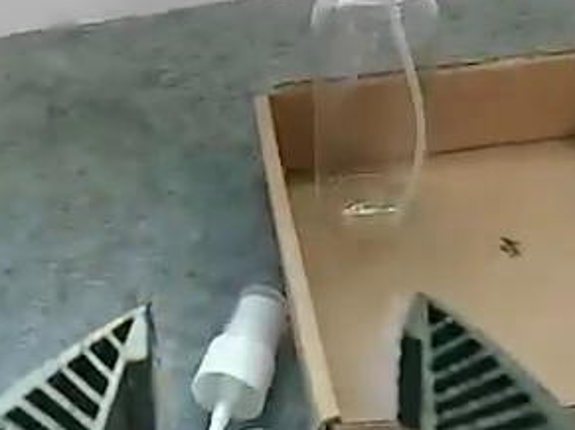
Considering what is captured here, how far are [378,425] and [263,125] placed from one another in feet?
0.43

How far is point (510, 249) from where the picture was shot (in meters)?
0.33

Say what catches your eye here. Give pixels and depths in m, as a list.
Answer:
- box floor (556, 296): 0.308 m

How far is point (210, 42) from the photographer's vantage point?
0.44 metres

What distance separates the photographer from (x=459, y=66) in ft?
1.13

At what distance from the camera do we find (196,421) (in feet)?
0.91

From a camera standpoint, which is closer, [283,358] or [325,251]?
[283,358]

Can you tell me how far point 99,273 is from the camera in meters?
0.33

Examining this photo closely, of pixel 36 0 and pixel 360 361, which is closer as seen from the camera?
pixel 360 361

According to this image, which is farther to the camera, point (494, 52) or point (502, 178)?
point (494, 52)

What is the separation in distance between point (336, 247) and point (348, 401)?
68 mm

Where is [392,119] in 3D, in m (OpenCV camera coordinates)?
(0.035, -0.033, 0.307)

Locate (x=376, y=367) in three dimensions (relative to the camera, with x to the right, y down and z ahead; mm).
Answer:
(28, 48, 288)

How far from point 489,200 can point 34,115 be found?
0.671 feet

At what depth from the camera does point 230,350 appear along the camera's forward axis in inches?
10.70

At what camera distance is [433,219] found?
1.107 ft

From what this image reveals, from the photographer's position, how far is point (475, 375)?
11.3cm

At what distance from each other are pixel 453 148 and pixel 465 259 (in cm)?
5.9
